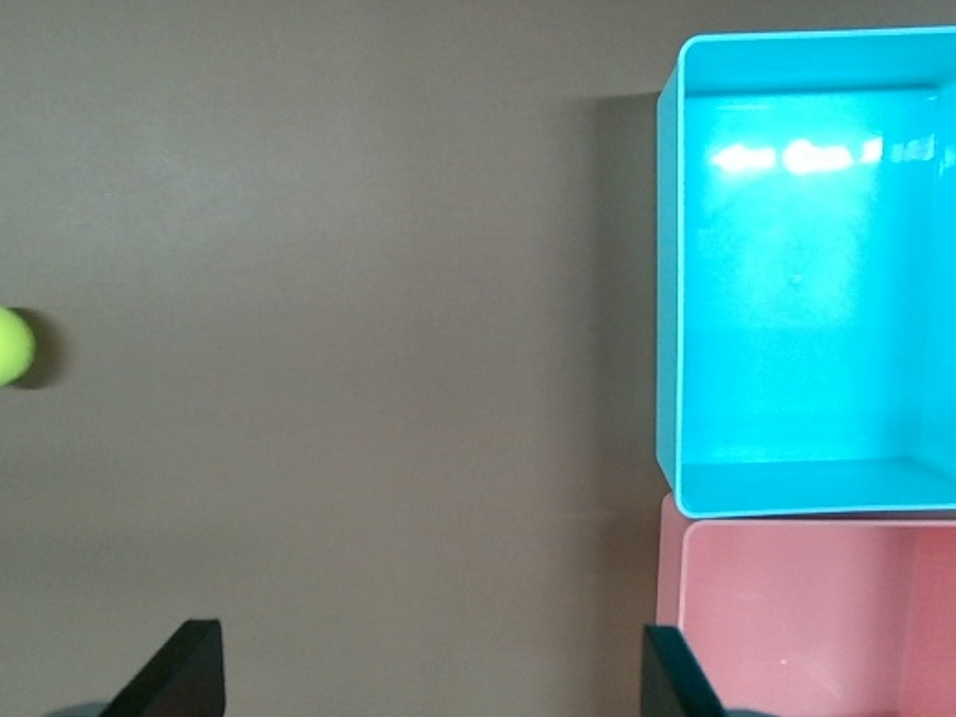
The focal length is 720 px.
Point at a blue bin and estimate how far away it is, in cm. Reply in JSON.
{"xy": [851, 176], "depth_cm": 55.6}
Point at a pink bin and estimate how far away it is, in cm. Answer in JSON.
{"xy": [859, 631], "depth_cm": 61.1}
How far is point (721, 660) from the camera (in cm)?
61.6
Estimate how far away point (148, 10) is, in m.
0.541
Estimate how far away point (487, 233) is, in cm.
56.5
